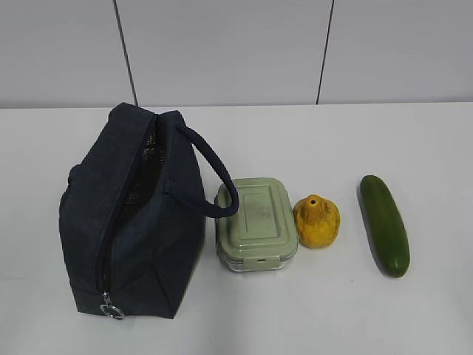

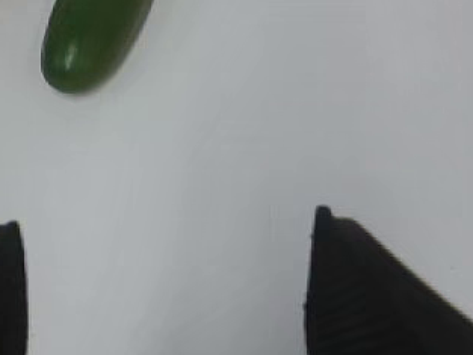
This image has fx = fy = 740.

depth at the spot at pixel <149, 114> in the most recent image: 39.6 centimetres
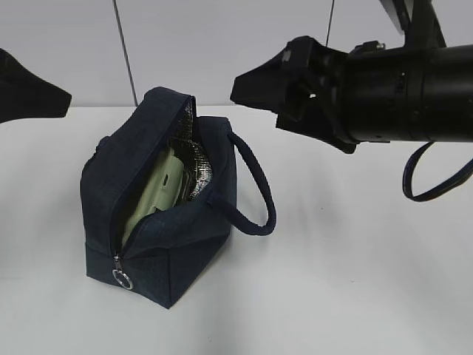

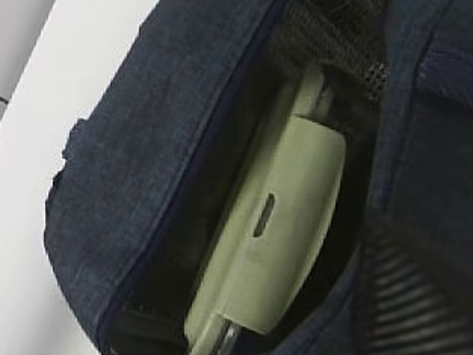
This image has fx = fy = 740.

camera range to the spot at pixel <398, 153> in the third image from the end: 39.2 centimetres
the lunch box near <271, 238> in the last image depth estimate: 30.3 centimetres
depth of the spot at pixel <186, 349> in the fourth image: 32.3 centimetres
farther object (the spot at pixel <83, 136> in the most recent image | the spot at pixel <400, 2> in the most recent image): The spot at pixel <83, 136> in the most recent image
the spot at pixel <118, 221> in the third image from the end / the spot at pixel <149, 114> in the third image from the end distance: 6.5 centimetres
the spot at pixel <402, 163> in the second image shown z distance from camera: 38.9 centimetres
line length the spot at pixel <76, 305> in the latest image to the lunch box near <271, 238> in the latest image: 8.4 centimetres
